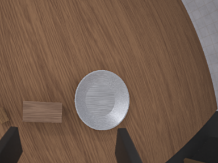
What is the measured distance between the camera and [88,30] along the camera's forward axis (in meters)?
0.42

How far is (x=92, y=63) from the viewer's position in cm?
41.5

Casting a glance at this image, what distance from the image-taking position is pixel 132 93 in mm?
460

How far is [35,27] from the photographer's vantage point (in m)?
0.36

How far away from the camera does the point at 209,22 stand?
1.996 feet

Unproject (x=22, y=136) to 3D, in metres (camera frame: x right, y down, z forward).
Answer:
(-0.191, 0.127, 0.311)

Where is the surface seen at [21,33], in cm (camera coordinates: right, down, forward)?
(-20.8, -11.9, 33.9)

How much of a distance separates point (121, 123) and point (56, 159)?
7.64 inches

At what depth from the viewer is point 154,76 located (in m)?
0.51

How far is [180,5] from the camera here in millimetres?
667

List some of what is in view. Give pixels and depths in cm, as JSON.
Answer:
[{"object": "plate", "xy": [102, 100], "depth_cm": 40.8}, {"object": "block", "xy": [42, 112], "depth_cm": 29.4}]

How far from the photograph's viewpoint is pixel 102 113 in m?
0.40
